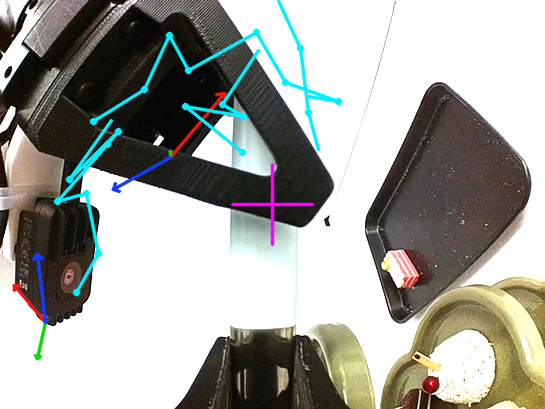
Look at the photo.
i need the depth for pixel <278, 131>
Roughly 7.1 cm.

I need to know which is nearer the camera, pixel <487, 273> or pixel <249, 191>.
Pixel <249, 191>.

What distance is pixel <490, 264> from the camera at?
Roughly 27.1 cm.

